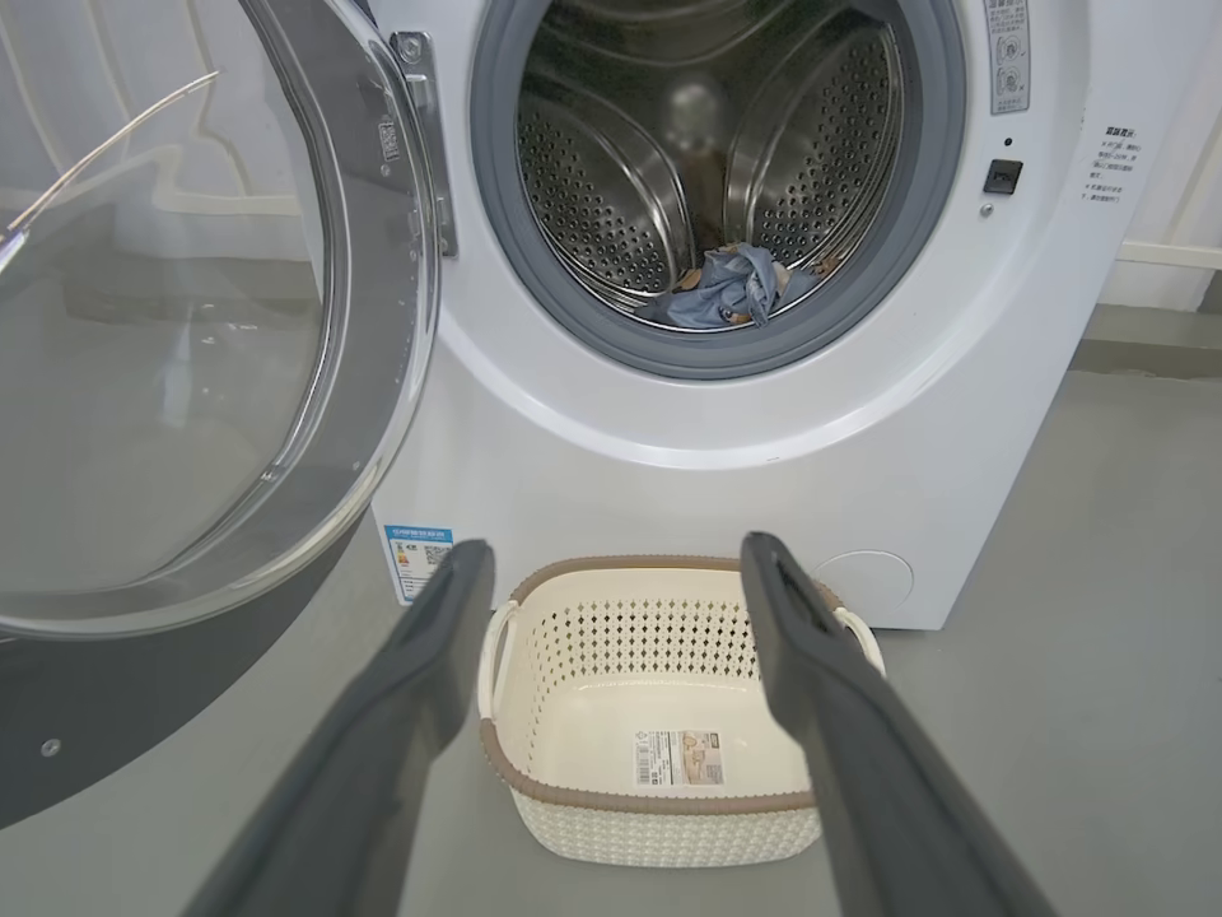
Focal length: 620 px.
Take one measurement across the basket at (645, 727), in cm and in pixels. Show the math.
Actual size ≈ 22.6 cm
Endpoints: (634, 557), (655, 867)
Size in the image = √((655 − 634)² + (867 − 557)²) = 311 px
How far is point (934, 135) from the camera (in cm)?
37.9
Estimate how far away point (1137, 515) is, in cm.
80.2
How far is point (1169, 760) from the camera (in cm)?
52.3
